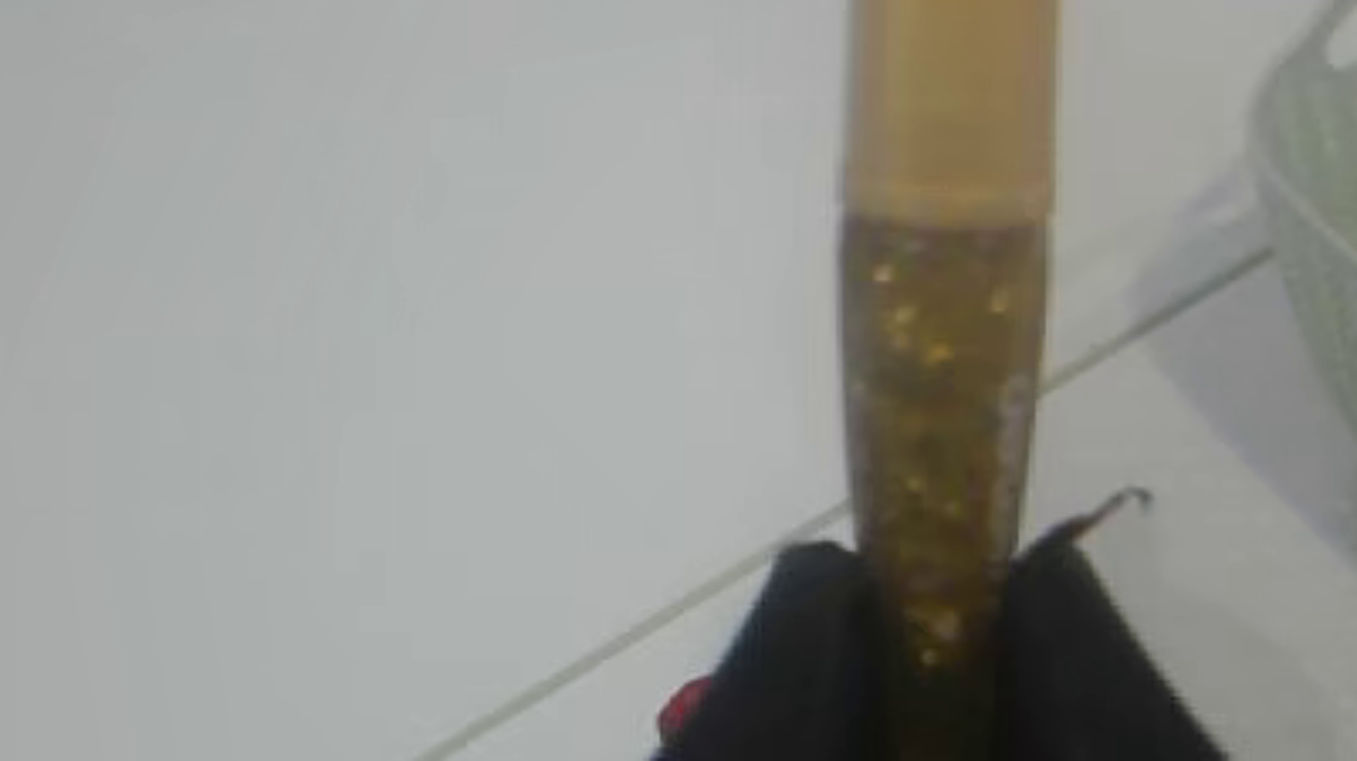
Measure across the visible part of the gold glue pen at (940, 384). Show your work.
Physical size ~ 1.2 cm
Opposite edges: (848, 381), (1038, 389)
Size in pixels = sqrt((1038 - 848)**2 + (389 - 381)**2) = 190 px
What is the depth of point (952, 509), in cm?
10.3
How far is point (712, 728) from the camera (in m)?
0.09
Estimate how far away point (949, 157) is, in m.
0.10
